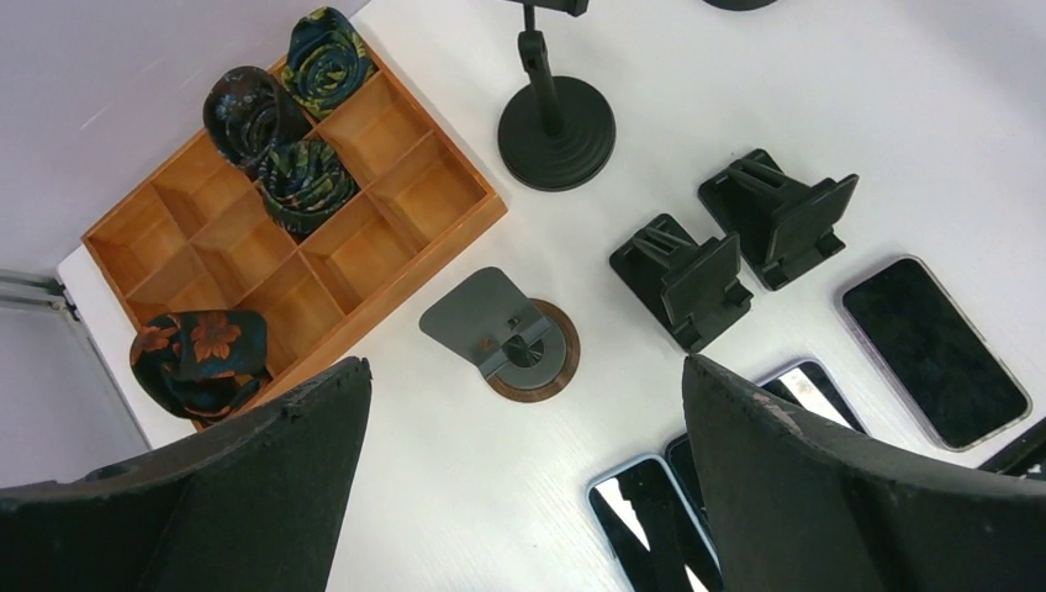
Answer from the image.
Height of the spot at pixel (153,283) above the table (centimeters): 4.3
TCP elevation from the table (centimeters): 33.2
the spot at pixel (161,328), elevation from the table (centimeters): 11.3
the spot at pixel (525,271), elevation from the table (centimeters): 0.0
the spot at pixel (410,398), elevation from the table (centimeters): 0.0
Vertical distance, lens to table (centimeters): 48.0
